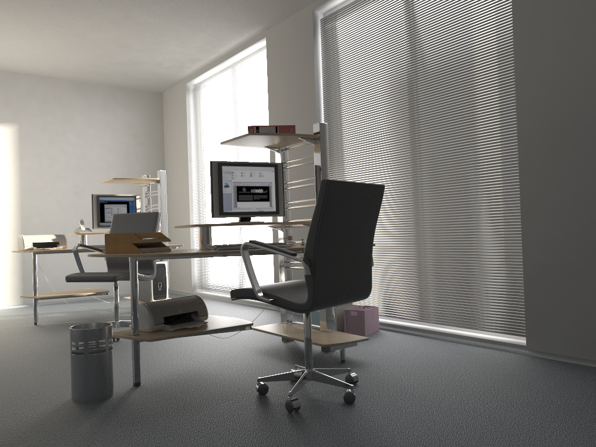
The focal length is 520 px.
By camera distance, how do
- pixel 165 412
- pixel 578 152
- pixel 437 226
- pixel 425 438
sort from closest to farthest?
1. pixel 425 438
2. pixel 165 412
3. pixel 578 152
4. pixel 437 226

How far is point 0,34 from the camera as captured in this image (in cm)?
537

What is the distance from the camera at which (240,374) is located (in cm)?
301

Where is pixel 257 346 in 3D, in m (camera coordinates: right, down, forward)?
(-0.29, 0.89, 3.75)

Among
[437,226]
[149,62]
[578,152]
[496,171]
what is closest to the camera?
[578,152]

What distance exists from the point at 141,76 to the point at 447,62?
15.0 ft

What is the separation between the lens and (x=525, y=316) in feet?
10.7

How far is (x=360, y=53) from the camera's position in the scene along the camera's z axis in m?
4.50

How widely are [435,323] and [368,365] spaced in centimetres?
100

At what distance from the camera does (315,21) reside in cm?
493

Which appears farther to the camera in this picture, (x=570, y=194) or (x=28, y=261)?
(x=28, y=261)

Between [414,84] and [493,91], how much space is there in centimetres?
71

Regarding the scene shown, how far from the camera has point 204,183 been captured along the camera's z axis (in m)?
7.13

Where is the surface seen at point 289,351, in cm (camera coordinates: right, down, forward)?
(-6, 88, 356)

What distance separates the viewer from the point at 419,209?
4013 mm

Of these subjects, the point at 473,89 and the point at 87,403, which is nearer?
the point at 87,403

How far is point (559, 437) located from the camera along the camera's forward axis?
1967 mm

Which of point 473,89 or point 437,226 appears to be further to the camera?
point 437,226

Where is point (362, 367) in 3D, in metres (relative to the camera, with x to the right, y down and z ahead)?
(0.39, 0.86, 3.07)

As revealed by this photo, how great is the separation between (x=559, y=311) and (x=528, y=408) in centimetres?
101

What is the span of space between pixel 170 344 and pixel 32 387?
1157mm

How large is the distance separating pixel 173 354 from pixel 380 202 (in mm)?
1914

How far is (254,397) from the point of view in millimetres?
2585
